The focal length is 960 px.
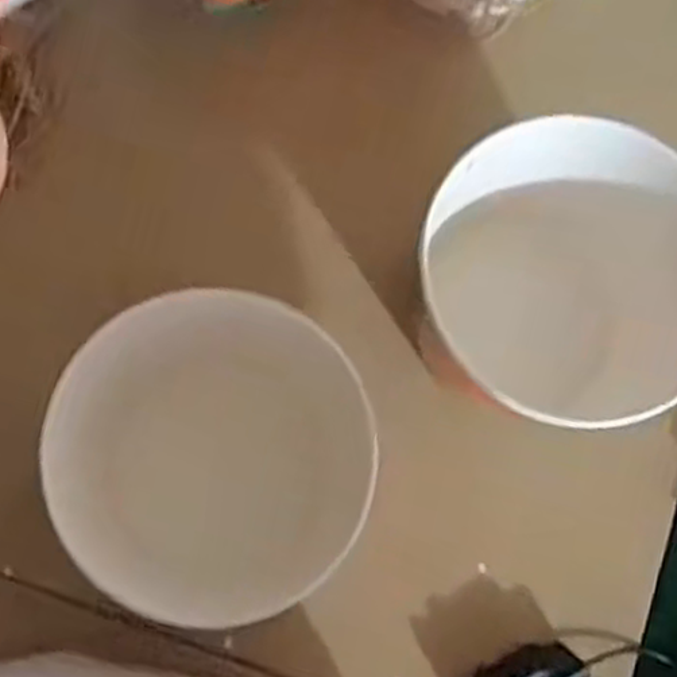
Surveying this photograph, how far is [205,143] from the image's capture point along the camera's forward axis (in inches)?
26.21

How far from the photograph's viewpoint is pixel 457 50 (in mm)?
676

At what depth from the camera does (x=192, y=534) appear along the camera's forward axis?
20.14 inches

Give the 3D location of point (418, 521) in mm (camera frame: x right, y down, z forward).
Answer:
(50, 116, 619)

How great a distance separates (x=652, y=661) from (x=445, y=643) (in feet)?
0.416

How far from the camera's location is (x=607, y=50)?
857 mm

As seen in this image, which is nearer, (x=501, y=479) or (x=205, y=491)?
(x=205, y=491)

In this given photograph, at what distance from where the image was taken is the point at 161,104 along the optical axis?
2.118 ft

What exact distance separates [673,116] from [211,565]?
21.06 inches

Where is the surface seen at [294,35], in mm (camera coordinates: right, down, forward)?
(-30, -206, 655)

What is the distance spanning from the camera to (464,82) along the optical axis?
687 mm

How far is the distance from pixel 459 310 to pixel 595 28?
0.381 m

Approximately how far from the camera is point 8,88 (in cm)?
58.7

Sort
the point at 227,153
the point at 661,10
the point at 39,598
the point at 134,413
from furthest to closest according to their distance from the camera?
the point at 661,10 > the point at 227,153 > the point at 39,598 > the point at 134,413

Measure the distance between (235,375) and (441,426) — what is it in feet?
0.571

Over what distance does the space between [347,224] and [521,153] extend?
21.0 centimetres

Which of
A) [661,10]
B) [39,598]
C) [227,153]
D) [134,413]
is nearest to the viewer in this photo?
[134,413]

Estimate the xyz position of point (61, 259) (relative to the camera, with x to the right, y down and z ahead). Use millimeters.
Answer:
(-186, -53, 636)

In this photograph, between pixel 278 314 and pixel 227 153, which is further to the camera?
pixel 227 153

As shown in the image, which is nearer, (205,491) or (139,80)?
(205,491)

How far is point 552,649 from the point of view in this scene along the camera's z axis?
605mm

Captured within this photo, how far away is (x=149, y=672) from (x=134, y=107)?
36.0cm

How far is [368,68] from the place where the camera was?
2.214ft
